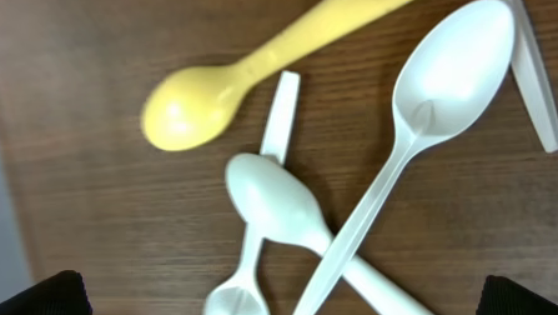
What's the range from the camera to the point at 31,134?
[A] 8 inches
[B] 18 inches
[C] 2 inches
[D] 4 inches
A
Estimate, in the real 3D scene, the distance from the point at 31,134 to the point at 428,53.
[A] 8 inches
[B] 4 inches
A
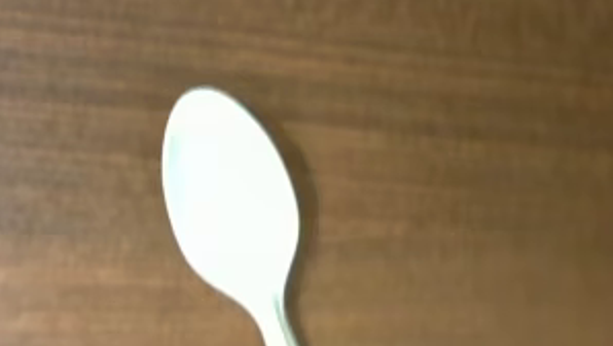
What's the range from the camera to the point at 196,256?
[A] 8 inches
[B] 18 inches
A
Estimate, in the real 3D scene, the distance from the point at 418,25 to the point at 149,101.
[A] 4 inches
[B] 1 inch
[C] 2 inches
A
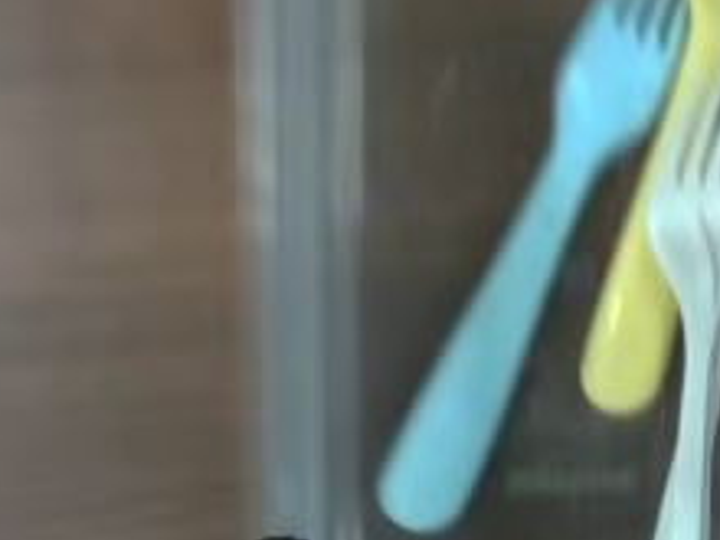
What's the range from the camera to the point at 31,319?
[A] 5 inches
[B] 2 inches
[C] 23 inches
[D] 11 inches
D
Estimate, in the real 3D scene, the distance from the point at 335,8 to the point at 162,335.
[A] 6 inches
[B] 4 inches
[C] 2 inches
B
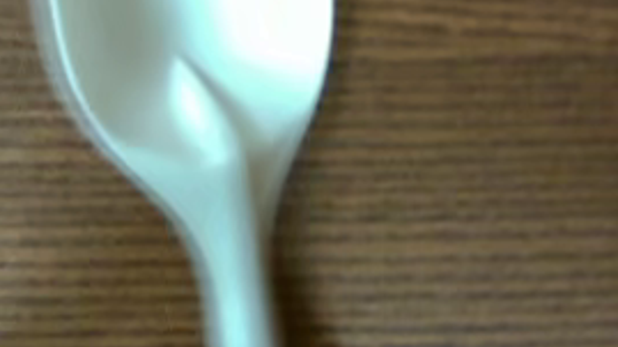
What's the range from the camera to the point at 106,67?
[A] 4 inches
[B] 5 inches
A
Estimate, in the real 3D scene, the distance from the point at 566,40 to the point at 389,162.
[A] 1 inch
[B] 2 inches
A
